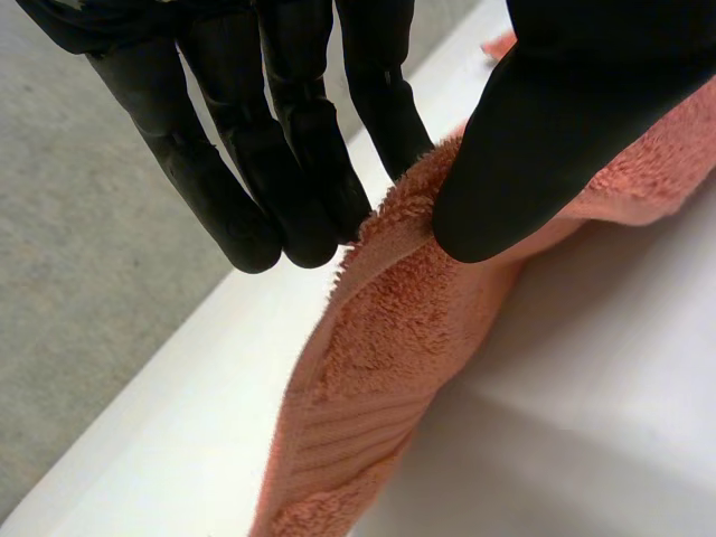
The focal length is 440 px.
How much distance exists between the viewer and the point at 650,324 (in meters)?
0.180

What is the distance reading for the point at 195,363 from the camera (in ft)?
1.563

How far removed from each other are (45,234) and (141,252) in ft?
0.348

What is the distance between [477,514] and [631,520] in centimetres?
5.3

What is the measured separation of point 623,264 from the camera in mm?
208

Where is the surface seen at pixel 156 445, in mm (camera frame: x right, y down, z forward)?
(-183, 157, 394)

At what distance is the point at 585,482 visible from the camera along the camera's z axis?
15.5 cm

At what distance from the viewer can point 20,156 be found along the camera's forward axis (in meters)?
0.498

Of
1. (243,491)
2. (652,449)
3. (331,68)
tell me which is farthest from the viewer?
(331,68)

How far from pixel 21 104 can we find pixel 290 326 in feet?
1.345

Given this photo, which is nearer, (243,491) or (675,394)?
(675,394)

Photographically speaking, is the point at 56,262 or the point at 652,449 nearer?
the point at 652,449

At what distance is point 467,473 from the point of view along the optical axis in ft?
0.601

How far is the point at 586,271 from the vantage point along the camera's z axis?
217 mm

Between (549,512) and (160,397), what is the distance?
423 millimetres

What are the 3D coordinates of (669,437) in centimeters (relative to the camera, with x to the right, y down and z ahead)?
(10.7, 5.7, 14.9)

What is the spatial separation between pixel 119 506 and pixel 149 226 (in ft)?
1.132

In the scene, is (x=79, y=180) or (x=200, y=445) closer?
(x=200, y=445)

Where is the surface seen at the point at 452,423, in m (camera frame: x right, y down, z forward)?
(0.044, 0.070, 0.204)

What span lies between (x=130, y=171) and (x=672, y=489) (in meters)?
0.609

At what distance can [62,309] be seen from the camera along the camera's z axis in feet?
1.751

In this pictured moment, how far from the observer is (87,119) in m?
0.529

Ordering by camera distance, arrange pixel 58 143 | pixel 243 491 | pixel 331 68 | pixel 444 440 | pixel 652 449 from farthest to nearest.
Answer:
1. pixel 331 68
2. pixel 58 143
3. pixel 243 491
4. pixel 444 440
5. pixel 652 449
